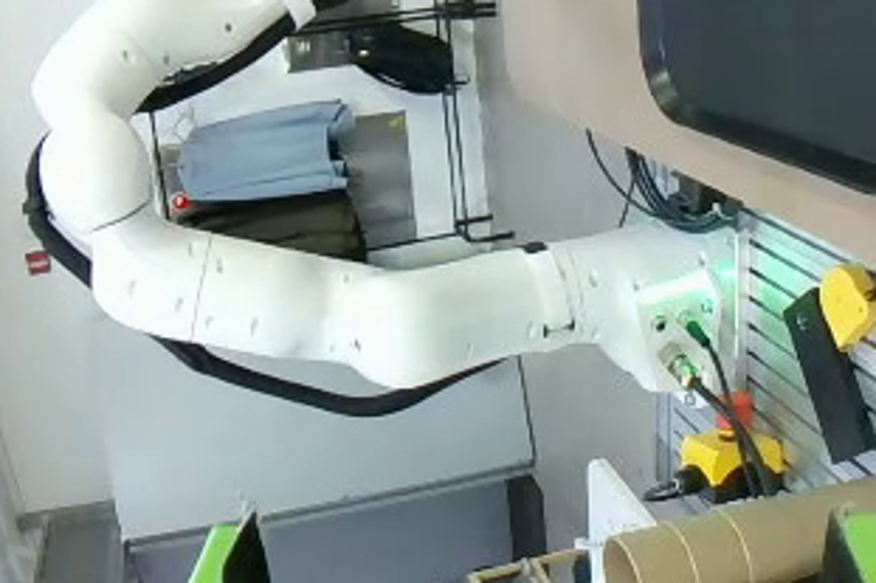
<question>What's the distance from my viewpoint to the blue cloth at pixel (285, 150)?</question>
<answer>about 4.173 m</answer>
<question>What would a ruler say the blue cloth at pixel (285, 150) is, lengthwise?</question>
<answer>about 0.650 m</answer>
